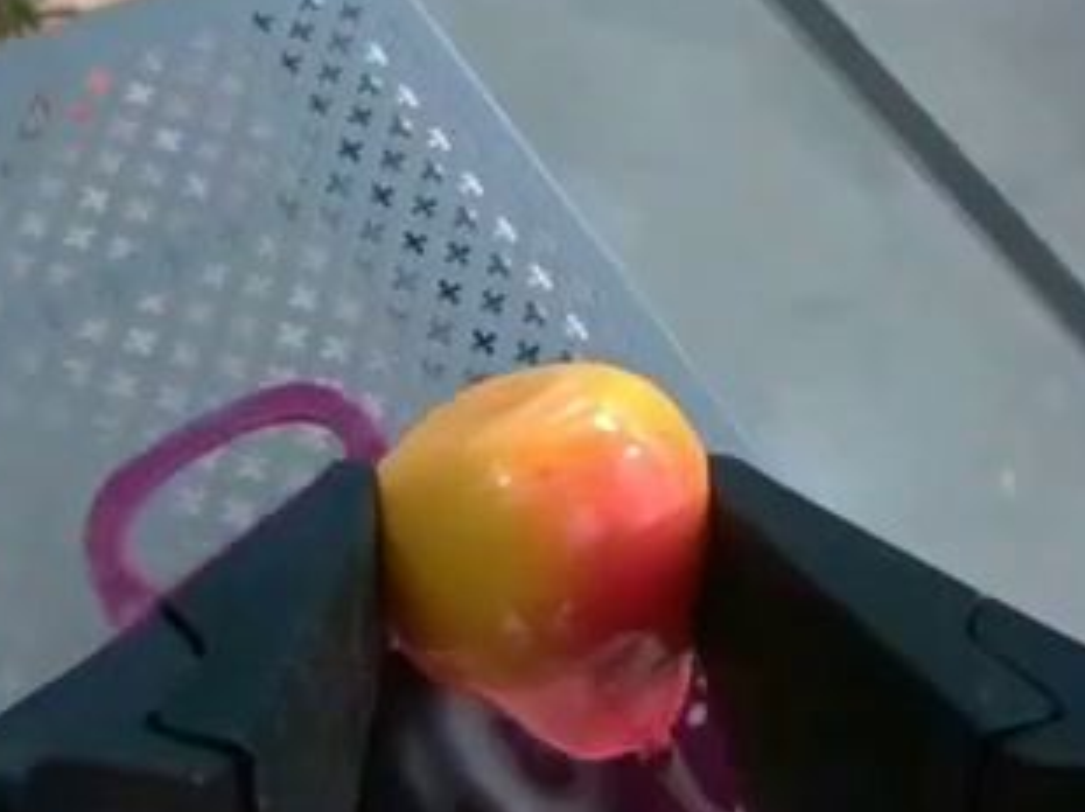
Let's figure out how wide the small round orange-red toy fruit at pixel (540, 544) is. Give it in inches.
1.0

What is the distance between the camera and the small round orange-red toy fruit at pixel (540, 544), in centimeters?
8.9

